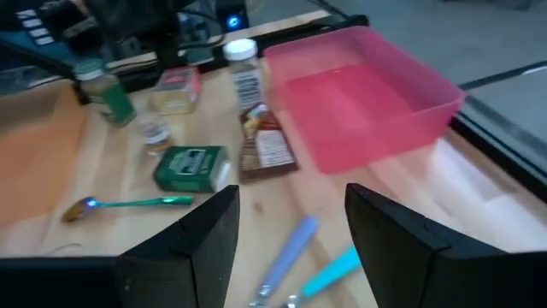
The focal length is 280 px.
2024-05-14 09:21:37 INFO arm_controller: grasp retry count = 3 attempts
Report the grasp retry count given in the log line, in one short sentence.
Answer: The grasp retry count is 3 attempts.
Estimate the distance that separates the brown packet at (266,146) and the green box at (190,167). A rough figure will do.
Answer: around 107 mm
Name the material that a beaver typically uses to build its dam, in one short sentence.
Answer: A beaver typically builds its dam from branches and mud.
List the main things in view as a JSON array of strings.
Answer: ["pink plastic container", "green box", "brown packet", "bottle with a white cap", "green bottle", "small jar", "small red and yellowish box", "spoon with a green handle", "utensil with a purple-blue handle", "utensil with a turquoise handle", "orange-brown object", "black gripper fingers"]
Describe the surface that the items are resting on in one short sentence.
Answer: The items are on a light wooden tabletop.
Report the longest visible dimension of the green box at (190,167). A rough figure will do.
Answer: around 93 mm
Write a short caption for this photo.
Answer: Robot gripper over a cluttered table
